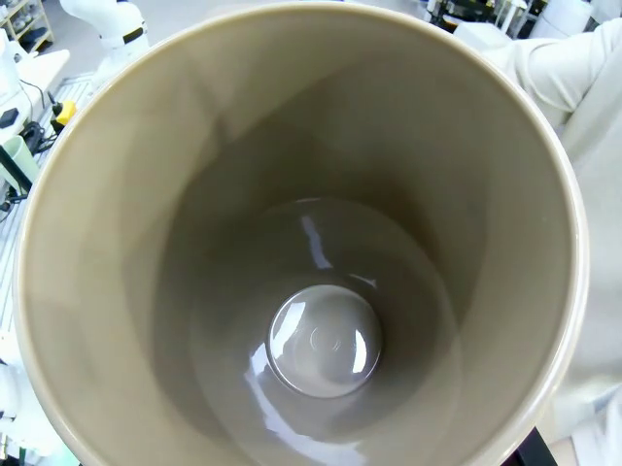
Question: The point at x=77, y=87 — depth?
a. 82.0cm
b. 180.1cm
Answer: a

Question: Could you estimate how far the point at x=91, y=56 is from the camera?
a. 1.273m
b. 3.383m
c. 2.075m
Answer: c

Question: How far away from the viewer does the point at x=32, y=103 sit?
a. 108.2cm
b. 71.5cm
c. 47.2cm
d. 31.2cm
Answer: b

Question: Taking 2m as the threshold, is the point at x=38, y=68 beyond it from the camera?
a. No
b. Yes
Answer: a

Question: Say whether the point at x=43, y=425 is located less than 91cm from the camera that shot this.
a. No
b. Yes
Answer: b

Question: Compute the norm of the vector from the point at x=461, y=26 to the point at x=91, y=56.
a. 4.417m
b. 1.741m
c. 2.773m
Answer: c

